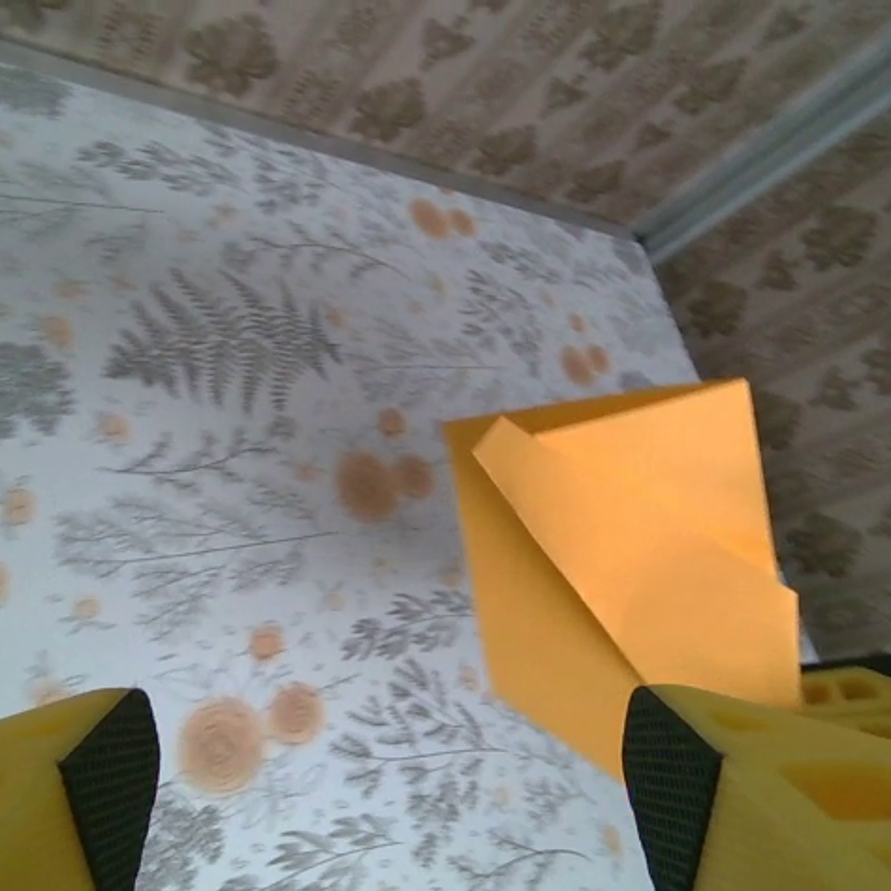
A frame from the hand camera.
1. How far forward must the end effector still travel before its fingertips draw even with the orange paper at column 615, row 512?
The orange paper at column 615, row 512 is 11.4 centimetres ahead.
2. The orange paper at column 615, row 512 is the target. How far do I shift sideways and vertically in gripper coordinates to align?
In the end effector's frame, pointing the fingers straight at the orange paper at column 615, row 512 calls for a shift of 6.7 centimetres right and 3.6 centimetres down.
